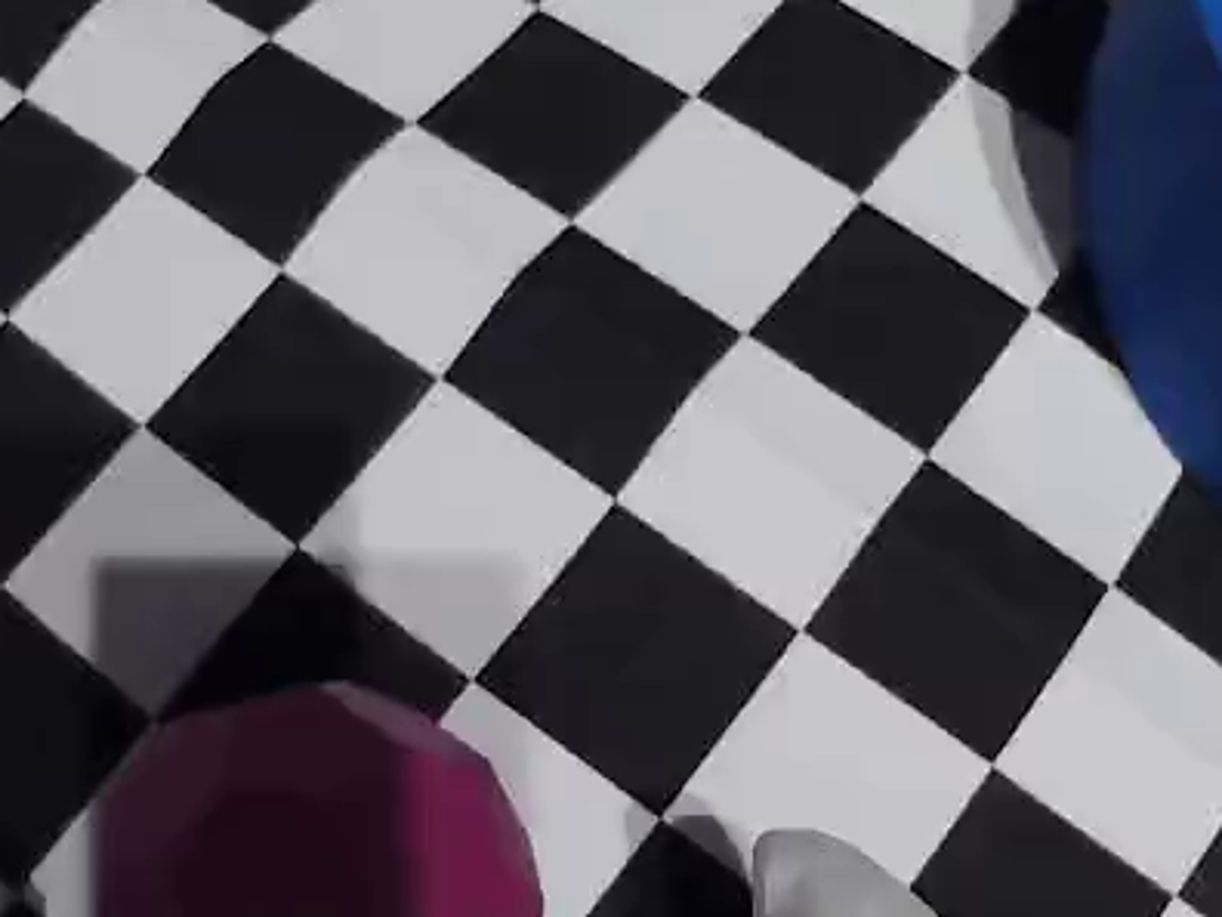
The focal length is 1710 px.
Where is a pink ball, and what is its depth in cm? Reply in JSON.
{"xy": [319, 900], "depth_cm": 11.0}
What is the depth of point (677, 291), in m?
0.157
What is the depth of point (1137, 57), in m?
0.137
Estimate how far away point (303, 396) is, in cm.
15.5
